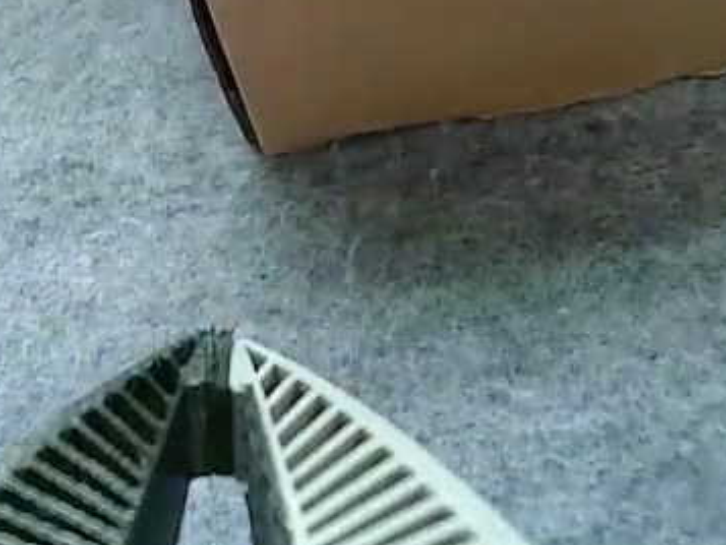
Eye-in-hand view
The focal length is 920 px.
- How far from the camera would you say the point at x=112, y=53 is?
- 20 cm
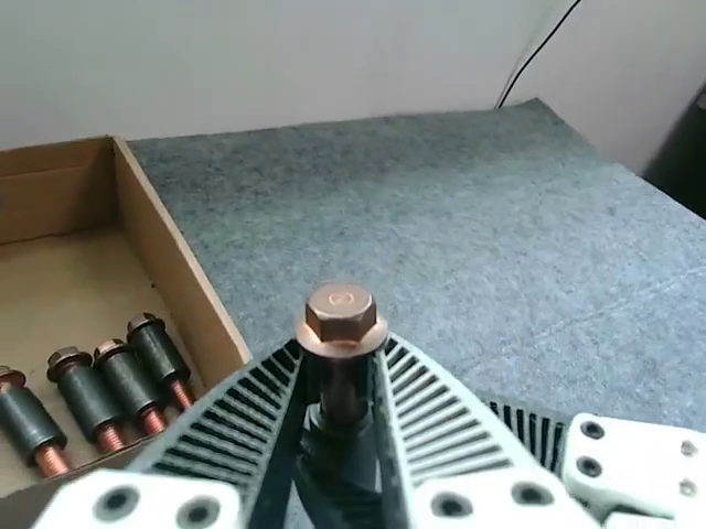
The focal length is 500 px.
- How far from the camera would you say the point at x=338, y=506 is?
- 12 cm
